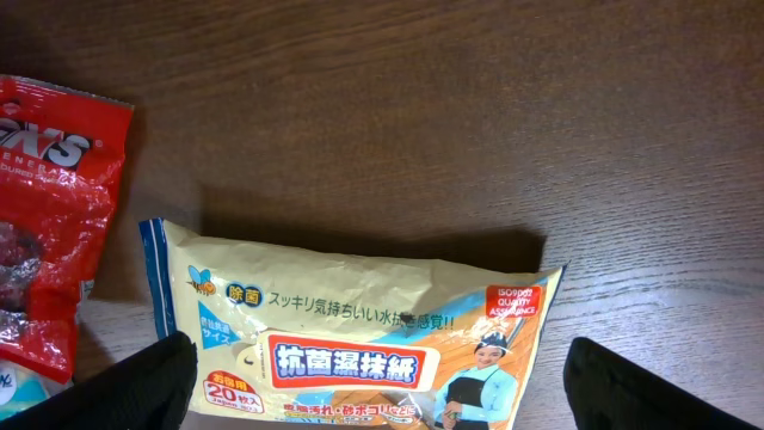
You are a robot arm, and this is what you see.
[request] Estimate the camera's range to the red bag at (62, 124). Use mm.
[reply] 204
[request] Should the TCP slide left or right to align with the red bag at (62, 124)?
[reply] left
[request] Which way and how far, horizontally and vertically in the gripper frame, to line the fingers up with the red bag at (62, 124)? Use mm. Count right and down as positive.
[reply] (-169, -29)
